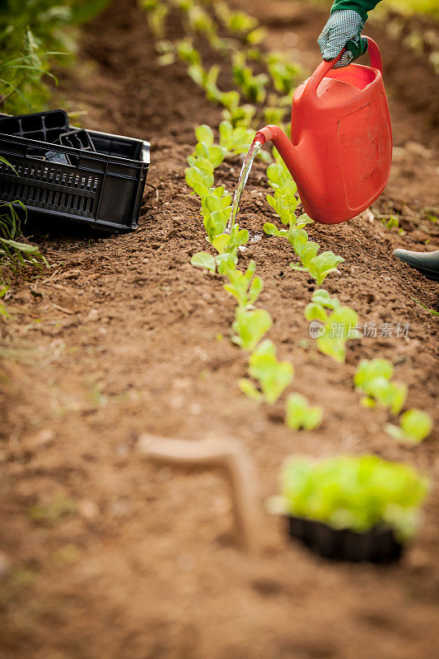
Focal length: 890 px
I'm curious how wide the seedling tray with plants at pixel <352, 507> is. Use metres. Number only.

0.17

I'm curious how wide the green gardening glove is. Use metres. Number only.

0.09

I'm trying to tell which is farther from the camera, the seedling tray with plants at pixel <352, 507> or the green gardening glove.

green gardening glove

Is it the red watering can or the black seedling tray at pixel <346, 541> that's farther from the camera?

red watering can

